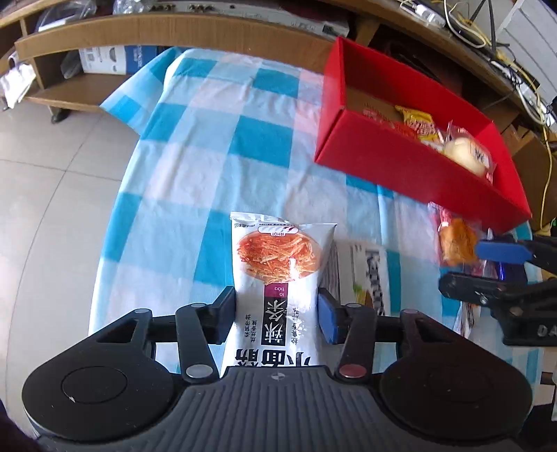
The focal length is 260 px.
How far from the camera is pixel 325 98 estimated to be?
25.2 centimetres

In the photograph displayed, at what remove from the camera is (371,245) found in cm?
19.0

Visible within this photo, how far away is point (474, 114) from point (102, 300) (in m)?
0.50

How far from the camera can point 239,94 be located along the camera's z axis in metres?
0.25

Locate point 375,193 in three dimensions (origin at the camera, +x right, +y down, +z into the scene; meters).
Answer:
(0.094, -0.039, 0.237)

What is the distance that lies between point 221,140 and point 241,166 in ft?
0.11

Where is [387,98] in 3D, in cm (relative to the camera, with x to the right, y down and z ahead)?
(15.9, -19.6, 31.3)

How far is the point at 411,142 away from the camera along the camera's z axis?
0.593 ft

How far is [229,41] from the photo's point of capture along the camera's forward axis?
284 millimetres

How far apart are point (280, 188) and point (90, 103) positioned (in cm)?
47.9

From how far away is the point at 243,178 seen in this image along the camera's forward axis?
0.678 ft

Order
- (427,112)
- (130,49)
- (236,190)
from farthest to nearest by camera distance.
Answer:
(130,49)
(427,112)
(236,190)

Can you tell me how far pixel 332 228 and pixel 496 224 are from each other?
250 mm

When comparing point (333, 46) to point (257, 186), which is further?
point (333, 46)

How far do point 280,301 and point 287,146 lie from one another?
0.497 ft

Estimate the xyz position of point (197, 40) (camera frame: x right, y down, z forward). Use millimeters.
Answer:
(-115, -278, 283)

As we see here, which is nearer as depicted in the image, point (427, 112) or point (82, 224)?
point (427, 112)

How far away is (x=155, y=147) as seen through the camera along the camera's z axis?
0.656 ft

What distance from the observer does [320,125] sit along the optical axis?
0.25 m

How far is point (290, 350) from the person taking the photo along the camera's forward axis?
0.13 meters

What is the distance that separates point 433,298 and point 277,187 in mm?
175

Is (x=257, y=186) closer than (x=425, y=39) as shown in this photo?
Yes

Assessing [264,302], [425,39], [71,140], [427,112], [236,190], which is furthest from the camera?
[71,140]
